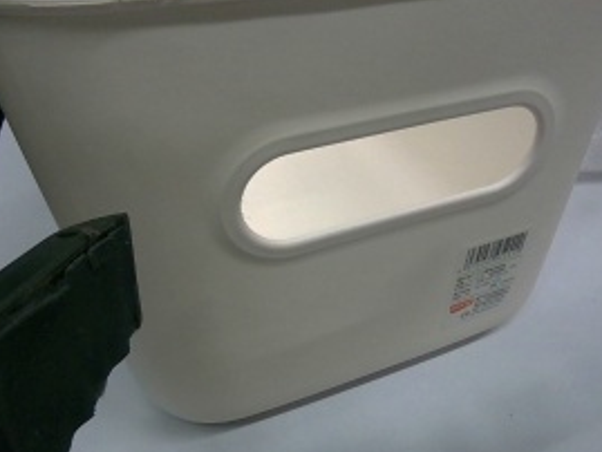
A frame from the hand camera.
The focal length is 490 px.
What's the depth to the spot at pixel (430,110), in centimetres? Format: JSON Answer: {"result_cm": 11.9}
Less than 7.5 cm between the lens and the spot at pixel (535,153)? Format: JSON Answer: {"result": false}
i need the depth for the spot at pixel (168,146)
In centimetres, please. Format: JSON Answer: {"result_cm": 10.3}
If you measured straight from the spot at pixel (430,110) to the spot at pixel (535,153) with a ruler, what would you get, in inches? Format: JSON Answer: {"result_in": 1.8}
